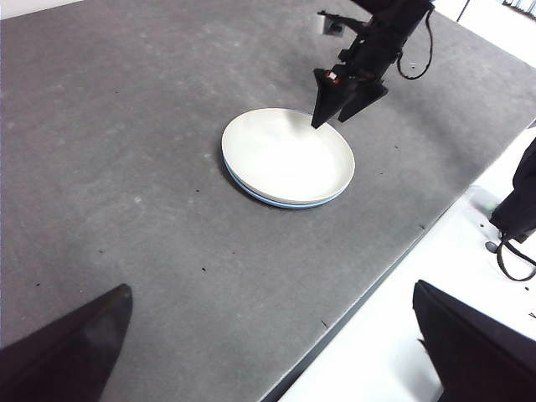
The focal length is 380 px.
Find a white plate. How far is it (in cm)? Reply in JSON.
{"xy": [291, 162], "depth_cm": 58.0}
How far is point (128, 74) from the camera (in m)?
0.658
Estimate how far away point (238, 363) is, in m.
0.409
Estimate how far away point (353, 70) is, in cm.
53.5
